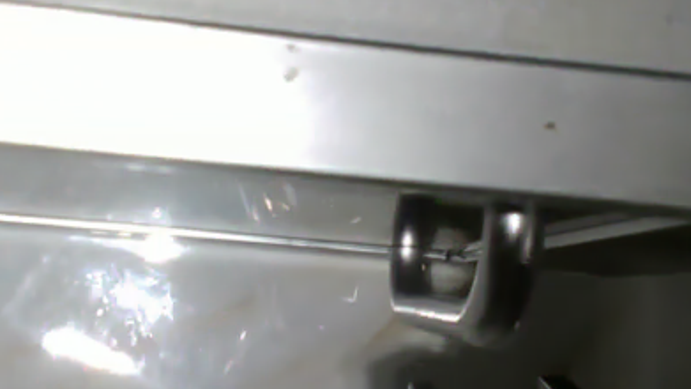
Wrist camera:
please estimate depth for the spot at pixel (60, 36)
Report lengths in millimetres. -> That's 139 mm.
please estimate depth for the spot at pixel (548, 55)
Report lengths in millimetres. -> That's 145 mm.
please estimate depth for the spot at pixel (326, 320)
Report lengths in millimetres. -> That's 403 mm.
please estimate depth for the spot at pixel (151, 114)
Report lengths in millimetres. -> That's 139 mm.
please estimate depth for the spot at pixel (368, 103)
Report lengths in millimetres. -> That's 142 mm.
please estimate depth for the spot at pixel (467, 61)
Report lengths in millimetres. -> That's 144 mm.
